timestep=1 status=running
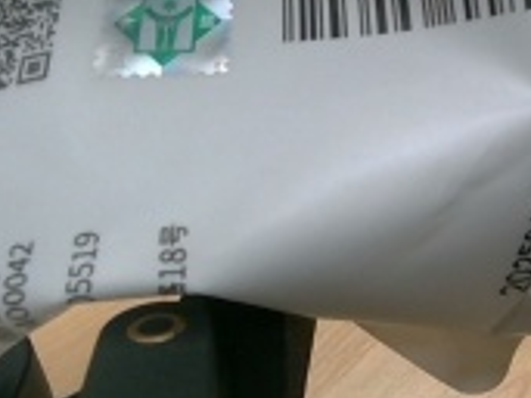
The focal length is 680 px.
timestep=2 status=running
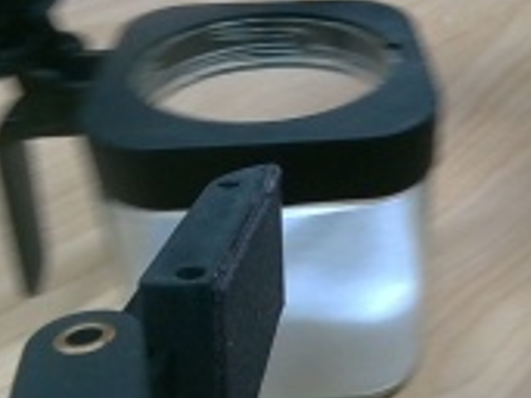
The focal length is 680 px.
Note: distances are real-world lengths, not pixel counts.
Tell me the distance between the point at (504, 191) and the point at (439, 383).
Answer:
9.2 centimeters
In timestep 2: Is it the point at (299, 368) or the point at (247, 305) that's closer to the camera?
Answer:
the point at (247, 305)
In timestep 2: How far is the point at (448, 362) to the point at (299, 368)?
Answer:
4.5 centimeters
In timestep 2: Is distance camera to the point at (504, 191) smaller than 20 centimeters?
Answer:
no
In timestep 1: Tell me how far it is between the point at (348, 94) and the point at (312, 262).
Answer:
1.5 centimeters
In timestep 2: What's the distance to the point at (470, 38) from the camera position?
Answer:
35.0 centimeters
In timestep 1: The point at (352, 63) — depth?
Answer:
6.1 centimeters
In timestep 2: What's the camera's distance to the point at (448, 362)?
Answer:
18.0 centimeters
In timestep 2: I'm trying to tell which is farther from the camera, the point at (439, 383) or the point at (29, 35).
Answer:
the point at (439, 383)
